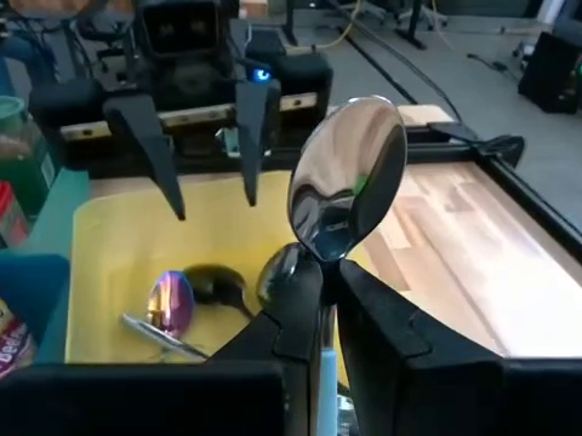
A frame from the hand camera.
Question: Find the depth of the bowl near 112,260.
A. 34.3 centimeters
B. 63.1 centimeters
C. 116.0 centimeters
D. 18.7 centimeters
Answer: A

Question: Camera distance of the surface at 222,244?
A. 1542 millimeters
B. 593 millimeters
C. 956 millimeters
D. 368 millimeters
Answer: D

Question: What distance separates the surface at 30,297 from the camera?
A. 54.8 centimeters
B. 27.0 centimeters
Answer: B

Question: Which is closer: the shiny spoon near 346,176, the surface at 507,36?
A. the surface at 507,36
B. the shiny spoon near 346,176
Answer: B

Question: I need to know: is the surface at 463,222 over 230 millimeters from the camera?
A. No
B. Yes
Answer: B

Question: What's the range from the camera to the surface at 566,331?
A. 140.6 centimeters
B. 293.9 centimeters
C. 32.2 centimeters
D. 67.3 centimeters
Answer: C

